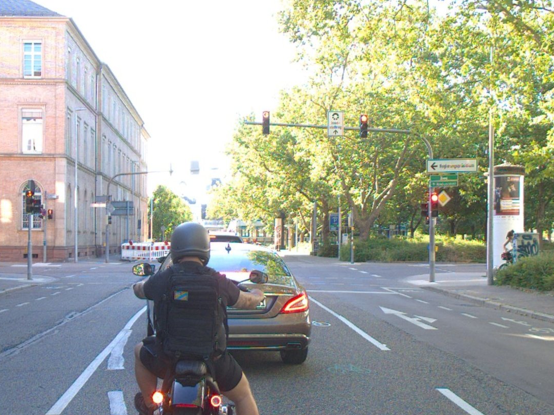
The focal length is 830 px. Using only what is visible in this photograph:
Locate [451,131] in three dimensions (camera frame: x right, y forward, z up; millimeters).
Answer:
(10662, 51461, 4446)

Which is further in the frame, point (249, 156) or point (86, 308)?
point (249, 156)

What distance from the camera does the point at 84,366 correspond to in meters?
9.81

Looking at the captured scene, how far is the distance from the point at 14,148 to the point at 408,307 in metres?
34.1

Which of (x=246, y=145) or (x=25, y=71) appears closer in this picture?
(x=25, y=71)

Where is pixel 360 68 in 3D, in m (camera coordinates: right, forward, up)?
(2.39, 24.20, 3.84)

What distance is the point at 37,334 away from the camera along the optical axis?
13341mm

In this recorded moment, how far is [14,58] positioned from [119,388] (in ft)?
140

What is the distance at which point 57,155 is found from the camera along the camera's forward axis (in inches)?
1871

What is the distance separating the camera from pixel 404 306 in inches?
767

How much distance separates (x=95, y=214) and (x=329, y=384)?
52.6 meters

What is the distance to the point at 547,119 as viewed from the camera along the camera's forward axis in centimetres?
2120

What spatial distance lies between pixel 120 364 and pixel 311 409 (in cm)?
339

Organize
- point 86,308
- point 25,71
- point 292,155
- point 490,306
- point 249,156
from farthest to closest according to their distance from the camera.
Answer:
point 249,156, point 292,155, point 25,71, point 490,306, point 86,308

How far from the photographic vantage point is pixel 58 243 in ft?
156

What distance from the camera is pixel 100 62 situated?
58.9 meters

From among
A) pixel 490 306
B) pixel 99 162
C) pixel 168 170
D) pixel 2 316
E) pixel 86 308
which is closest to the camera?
pixel 2 316

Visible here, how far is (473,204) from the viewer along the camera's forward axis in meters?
63.6

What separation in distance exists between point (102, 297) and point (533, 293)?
11639mm

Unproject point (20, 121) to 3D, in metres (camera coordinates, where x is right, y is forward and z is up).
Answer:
(-14.96, 47.61, 4.82)

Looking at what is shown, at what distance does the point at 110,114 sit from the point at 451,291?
152 ft

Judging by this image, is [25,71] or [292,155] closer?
[25,71]

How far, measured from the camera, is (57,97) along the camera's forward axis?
47719 millimetres
